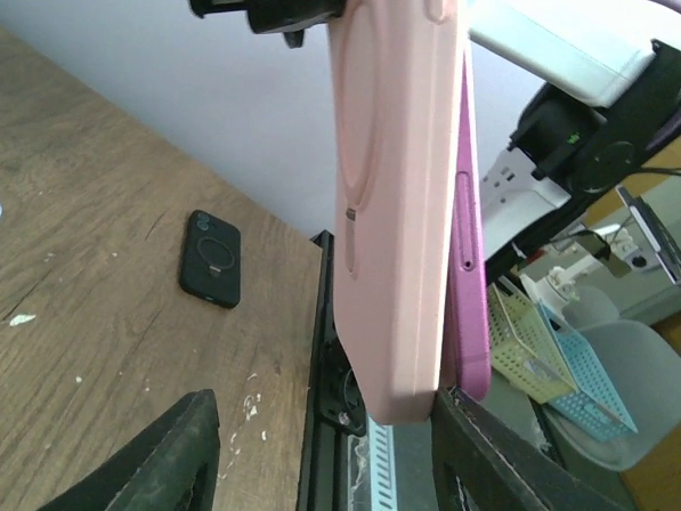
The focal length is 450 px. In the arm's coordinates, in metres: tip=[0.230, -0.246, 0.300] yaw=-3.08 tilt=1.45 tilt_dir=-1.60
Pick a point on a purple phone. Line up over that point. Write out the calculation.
Purple phone: pixel (464, 294)
Where the gripper would land: (323, 415)
Gap right in the image ≈ 0.015 m
Gap up in the image ≈ 0.020 m
Image right, in the arm's axes = (cos(yaw), sin(yaw)) = (cos(-3.08), sin(-3.08)) = (-0.998, -0.062)
Image up, in the arm's axes = (-sin(yaw), cos(yaw)) = (0.062, -0.998)
Move = gap right · image right + gap up · image up = 0.015 · (-0.998, -0.062) + 0.020 · (0.062, -0.998) = (-0.014, -0.021) m
Goal = tip + move = (0.230, -0.246) + (-0.014, -0.021) = (0.216, -0.267) m
Distance to move = √((-0.014)² + (-0.021)²) = 0.025 m
Lined up to begin with (within 0.02 m)? 0.025 ≥ 0.02, so no
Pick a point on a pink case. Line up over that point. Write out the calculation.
Pink case: pixel (398, 38)
Where the gripper would land: (323, 415)
Gap right in the image ≈ -0.031 m (as if seen from straight overhead; perspective puts the point's pixel right of the landing spot)
Gap up in the image ≈ 0.027 m
Image right, in the arm's axes = (cos(yaw), sin(yaw)) = (cos(-3.08), sin(-3.08)) = (-0.998, -0.062)
Image up, in the arm's axes = (-sin(yaw), cos(yaw)) = (0.062, -0.998)
Move = gap right · image right + gap up · image up = -0.031 · (-0.998, -0.062) + 0.027 · (0.062, -0.998) = (0.033, -0.025) m
Goal = tip + move = (0.230, -0.246) + (0.033, -0.025) = (0.263, -0.271) m
Distance to move = √(0.033² + (-0.025)²) = 0.041 m
Lined up to begin with (within 0.02 m)? 0.041 ≥ 0.02, so no
